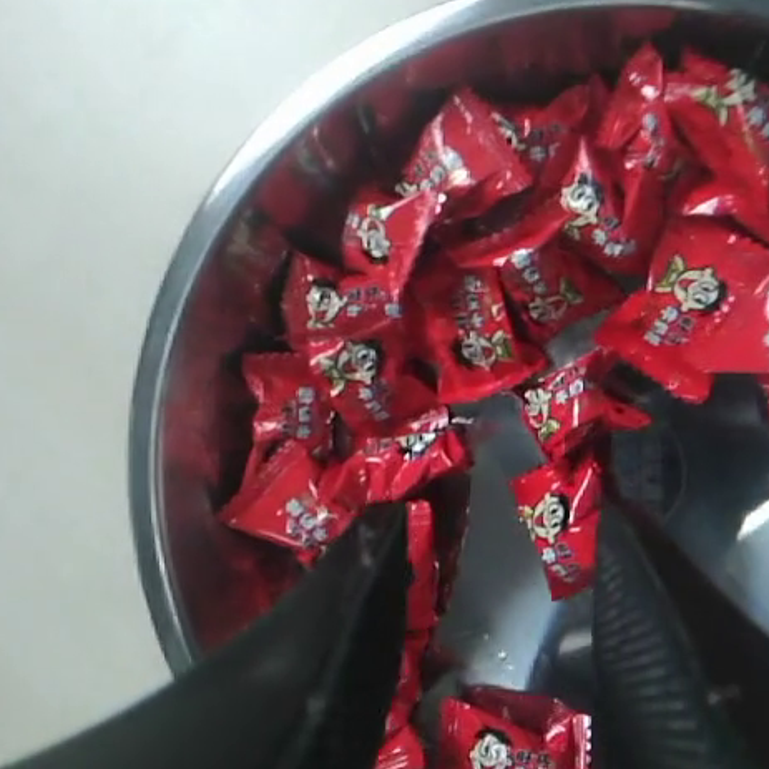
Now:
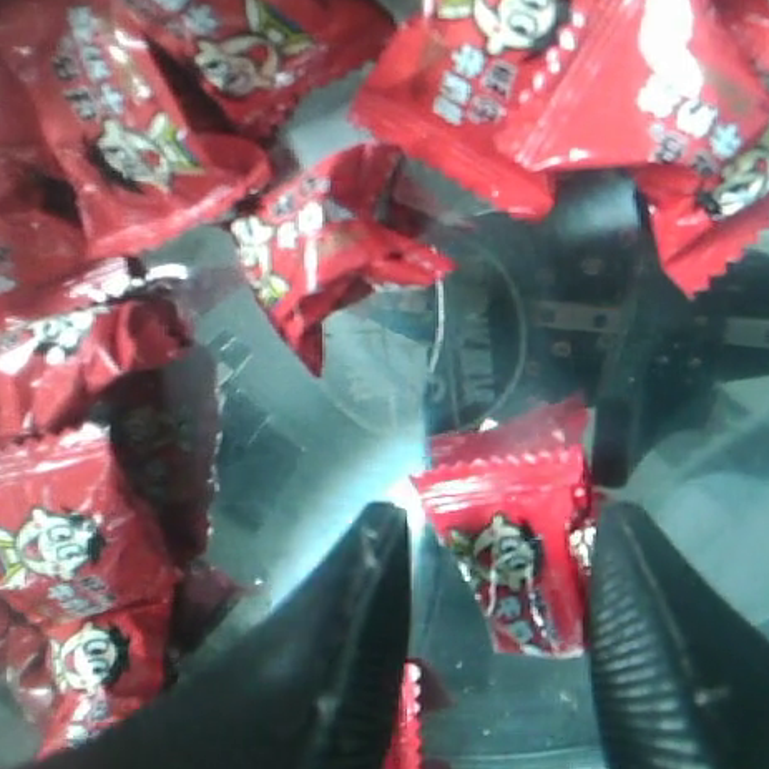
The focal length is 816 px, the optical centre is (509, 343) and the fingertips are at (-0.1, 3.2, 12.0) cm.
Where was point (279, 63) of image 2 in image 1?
[566, 309]
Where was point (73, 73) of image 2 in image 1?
[459, 306]
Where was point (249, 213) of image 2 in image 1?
[536, 386]
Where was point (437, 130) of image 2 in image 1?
[645, 348]
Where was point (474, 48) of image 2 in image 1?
[673, 308]
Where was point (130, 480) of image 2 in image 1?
[432, 542]
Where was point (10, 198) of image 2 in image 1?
[401, 367]
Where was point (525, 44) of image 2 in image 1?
[701, 307]
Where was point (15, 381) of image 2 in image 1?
[385, 468]
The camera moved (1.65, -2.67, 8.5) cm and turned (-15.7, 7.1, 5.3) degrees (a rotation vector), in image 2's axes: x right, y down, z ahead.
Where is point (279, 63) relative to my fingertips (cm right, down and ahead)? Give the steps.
In image 1: (566, 309)
Lens distortion: small
Without the rotation = (566, 309) rotated by (15.7, -7.1, -5.3) degrees = (450, 76)
Parallax in x = 450 - 279 = 171 px
Pixels from centre = 450 - 509 = -59 px
Depth = (focal length * move right - pixels from centre * move ahead) / parallax = (816 * 1.65 - (-59) * 8.5) / 171 = (1346.4 - (-501.5)) / 171 = 1847.9 / 171 = 10.8 cm
Right of the camera = (x - centre x) * depth / focal length = (279 - 509) * 10.8 / 816 = -3.0 cm
Down from the camera = (y - centre y) * depth / focal length = (63 - 343) * 10.8 / 816 = -3.7 cm
From the fingertips = (right, down, depth) - fingertips = (-3.0, -3.7, 10.8) - (-0.1, 3.2, 12.0) = (-2.9, -6.9, -1.2) cm
Is that point where the fingertips would close? no
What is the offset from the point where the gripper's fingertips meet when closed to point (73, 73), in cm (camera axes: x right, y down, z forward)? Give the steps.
In image 1: (459, 306)
Lens distortion: small
Without the rotation = (459, 306) rotated by (15.7, -7.1, -5.3) degrees = (336, 81)
Parallax in x = 336 - 73 = 263 px
Pixels from centre = 336 - 509 = -173 px
Depth = (focal length * move right - pixels from centre * move ahead) / parallax = (816 * 1.65 - (-173) * 8.5) / 263 = (1346.4 - (-1470.5)) / 263 = 2816.9 / 263 = 10.7 cm
Right of the camera = (x - centre x) * depth / focal length = (73 - 509) * 10.7 / 816 = -5.7 cm
Down from the camera = (y - centre y) * depth / focal length = (73 - 343) * 10.7 / 816 = -3.5 cm
From the fingertips = (right, down, depth) - fingertips = (-5.7, -3.5, 10.7) - (-0.1, 3.2, 12.0) = (-5.6, -6.7, -1.3) cm
Is that point where the fingertips would close? no
